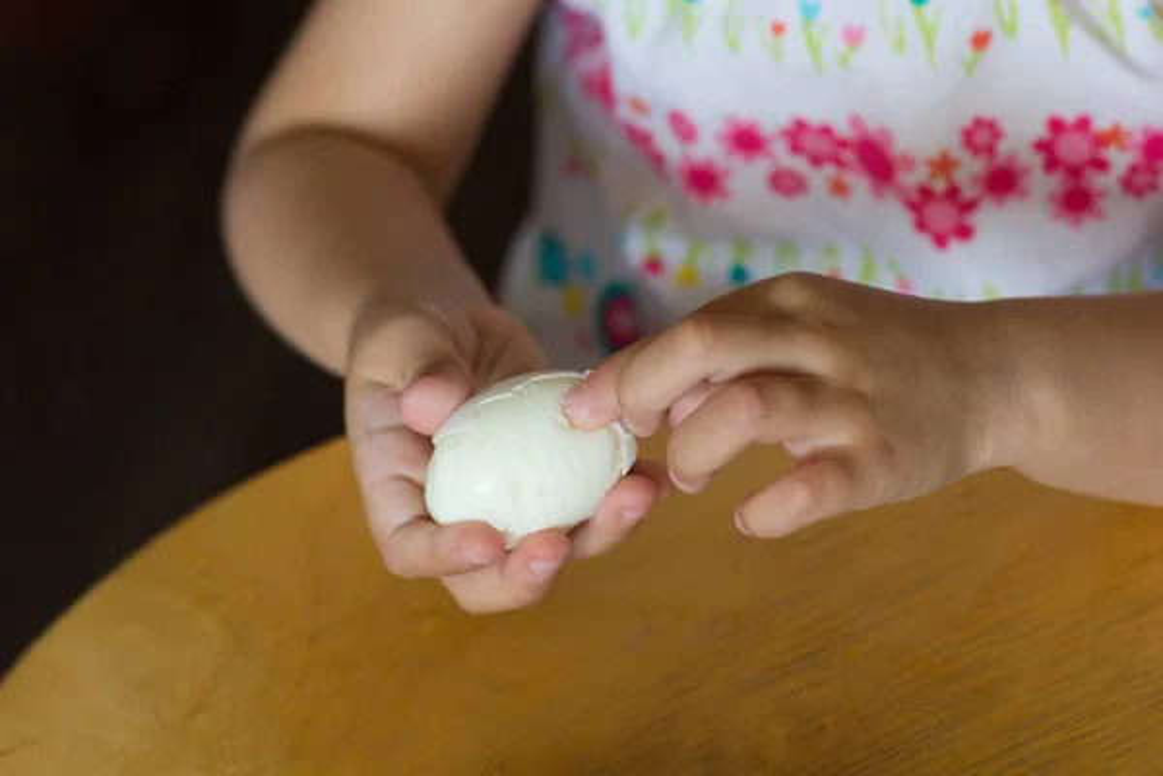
1. Identify whichever of the point at (931, 125) and the white egg located at (524, 460) lies farther from the camera. Answer in a sentence.
That would be the point at (931, 125).
2. camera to the point at (433, 656) longer than camera to the point at (268, 270)?
No
3. how far the white egg located at (524, 460) from the point at (720, 227)
Round it. Tell me briefly.
Close to 7 in.
4. Depth to the point at (720, 227), please. Round it. Tell me briefly.
Depth: 25 in.
